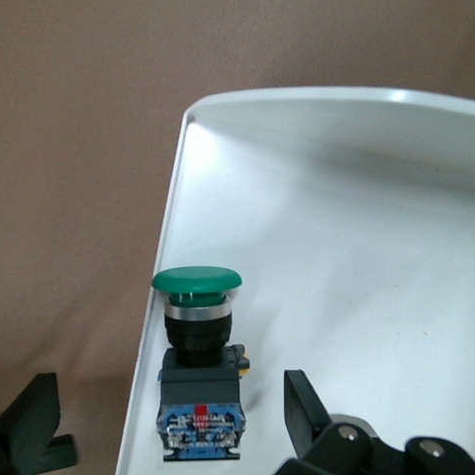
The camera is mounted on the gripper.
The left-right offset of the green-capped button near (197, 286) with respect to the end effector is 1.1 cm to the right.
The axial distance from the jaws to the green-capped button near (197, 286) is 1.0 cm.
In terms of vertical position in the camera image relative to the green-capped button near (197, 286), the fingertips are further down.
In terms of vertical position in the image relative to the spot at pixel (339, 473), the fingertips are further up.
